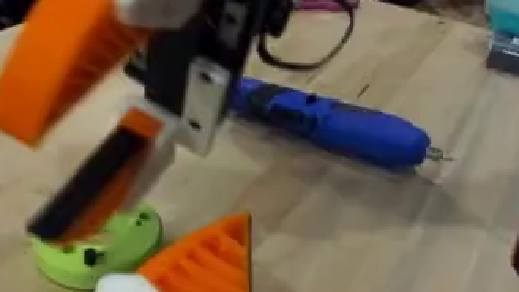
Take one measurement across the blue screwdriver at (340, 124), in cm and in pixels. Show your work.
Real span: about 4.4 cm
Opposite edges: (333, 150), (346, 104)
Span in pixels = sqrt((346 - 333)^2 + (150 - 104)^2) = 48 px
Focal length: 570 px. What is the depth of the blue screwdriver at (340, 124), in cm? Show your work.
Depth = focal length * real span / span in pixels = 570 * 4.4 / 48 = 52.2 cm
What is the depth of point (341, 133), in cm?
52.7
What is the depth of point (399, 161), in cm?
52.0
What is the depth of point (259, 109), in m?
0.561
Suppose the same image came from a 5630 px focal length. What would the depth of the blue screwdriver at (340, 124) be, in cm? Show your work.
Depth = focal length * real span / span in pixels = 5630 * 4.4 / 48 = 516.1 cm
